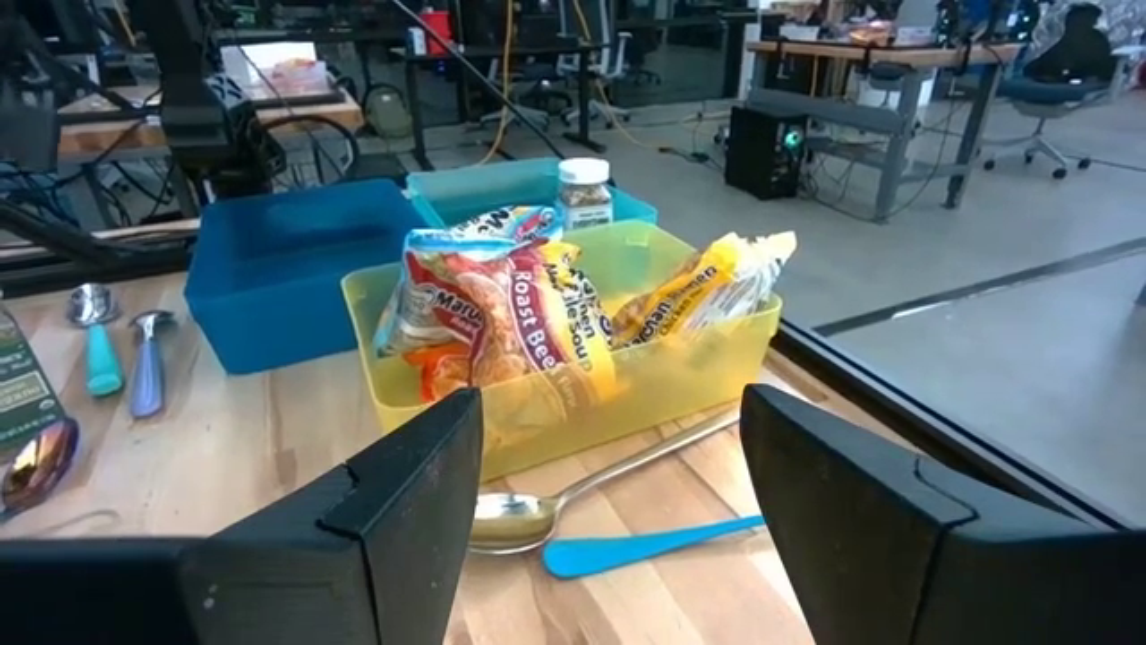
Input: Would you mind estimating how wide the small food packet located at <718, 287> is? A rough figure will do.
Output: 4 cm
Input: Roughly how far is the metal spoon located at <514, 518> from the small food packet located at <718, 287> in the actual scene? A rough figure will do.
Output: 17 cm
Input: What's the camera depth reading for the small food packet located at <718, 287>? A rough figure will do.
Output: 33 cm
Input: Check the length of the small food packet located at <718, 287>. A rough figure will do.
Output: 11 cm
